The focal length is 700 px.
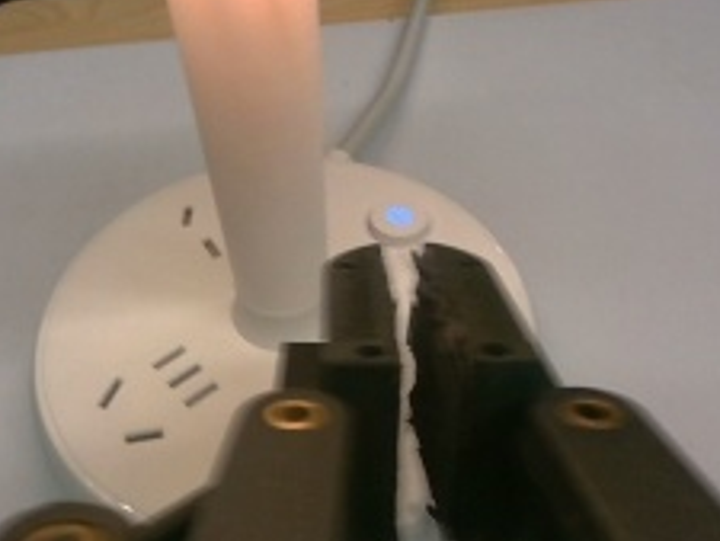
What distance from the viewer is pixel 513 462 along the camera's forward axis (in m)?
0.081

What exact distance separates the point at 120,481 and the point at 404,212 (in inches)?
3.74

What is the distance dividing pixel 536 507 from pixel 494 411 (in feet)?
0.037

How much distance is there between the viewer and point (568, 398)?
77mm

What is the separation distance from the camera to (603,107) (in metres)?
0.269

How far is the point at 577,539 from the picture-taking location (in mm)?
62

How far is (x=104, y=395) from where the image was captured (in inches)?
5.74

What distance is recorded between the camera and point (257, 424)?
2.76 inches

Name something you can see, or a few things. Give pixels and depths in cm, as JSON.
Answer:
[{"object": "desk lamp", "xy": [238, 91], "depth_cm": 10.9}]

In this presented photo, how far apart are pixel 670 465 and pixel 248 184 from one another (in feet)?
0.275

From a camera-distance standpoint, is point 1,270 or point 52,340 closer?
point 52,340

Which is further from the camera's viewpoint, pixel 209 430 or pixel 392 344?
pixel 209 430

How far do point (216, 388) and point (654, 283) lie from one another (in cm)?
13.5

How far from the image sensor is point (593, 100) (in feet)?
0.890

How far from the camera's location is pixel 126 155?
0.249 m

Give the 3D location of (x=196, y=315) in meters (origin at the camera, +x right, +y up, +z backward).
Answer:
(-0.038, -0.010, -0.160)

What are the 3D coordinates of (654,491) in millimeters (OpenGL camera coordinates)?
(26, -20, -62)

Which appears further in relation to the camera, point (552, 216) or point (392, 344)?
point (552, 216)
